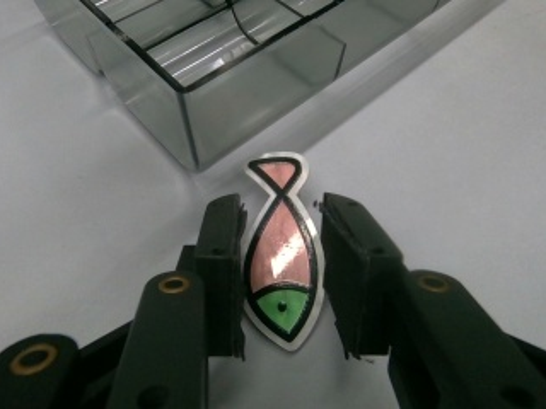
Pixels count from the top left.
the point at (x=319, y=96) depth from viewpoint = 15 cm
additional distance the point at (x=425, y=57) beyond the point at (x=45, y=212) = 5 cm
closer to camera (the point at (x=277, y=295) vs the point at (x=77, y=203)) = the point at (x=277, y=295)
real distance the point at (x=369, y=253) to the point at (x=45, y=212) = 10 cm
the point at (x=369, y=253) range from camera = 7 cm
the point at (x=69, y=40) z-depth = 14 cm
